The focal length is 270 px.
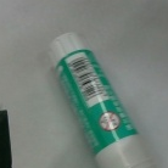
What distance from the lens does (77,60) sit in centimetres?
14.6

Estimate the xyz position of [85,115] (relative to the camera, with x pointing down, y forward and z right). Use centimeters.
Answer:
(1.6, 13.3, 0.1)

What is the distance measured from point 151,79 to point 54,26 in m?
0.08

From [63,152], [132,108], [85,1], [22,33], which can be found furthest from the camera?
[85,1]

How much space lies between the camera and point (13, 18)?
0.638 ft

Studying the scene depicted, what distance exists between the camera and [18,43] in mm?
182

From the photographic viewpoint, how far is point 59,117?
154 mm

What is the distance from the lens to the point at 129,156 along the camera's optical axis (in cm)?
11.9

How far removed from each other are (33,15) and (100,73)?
0.274ft

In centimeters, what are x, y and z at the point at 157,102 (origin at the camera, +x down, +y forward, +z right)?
(1.2, 16.8, 4.7)

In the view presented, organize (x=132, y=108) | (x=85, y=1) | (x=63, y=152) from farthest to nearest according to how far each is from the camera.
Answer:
(x=85, y=1) → (x=132, y=108) → (x=63, y=152)

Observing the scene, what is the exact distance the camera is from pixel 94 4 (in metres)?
0.21

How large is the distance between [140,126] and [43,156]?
6.0 cm

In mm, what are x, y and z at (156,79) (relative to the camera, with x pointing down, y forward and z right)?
(-3, 178, 49)

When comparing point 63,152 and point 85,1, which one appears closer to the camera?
point 63,152

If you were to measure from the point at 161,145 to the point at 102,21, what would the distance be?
0.10 metres

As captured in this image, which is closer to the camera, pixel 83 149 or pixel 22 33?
pixel 83 149

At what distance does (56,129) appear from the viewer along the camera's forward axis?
0.490 ft

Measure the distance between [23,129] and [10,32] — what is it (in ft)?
0.25

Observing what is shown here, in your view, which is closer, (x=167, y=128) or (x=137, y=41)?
(x=167, y=128)

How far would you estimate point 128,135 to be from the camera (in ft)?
0.41

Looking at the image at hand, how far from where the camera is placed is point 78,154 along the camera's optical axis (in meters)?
0.14

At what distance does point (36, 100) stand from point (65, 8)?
0.277 ft
